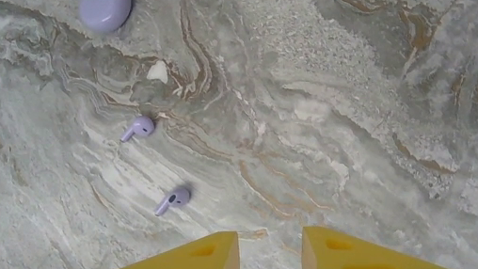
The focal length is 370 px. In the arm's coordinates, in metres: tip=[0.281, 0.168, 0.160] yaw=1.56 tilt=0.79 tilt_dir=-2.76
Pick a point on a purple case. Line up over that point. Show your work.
Purple case: pixel (106, 6)
Going straight down, the gripper lands at: (353, 222)
Gap right in the picture ~ -0.190 m
Gap up in the picture ~ 0.178 m
Picture right, in the arm's axes = (cos(yaw), sin(yaw)) = (cos(1.56), sin(1.56)) = (0.011, 1.000)
Picture up, in the arm's axes = (-sin(yaw), cos(yaw)) = (-1.000, 0.011)
Move = gap right * picture right + gap up * picture up = -0.190 * (0.011, 1.000) + 0.178 * (-1.000, 0.011) = (-0.180, -0.188) m
New position = tip + move = (0.281, 0.168) + (-0.180, -0.188) = (0.101, -0.020) m
Length of the move = sqrt((-0.180)**2 + (-0.188)**2) = 0.260 m
Already lined up (within 0.02 m)? 0.260 >= 0.02, so no
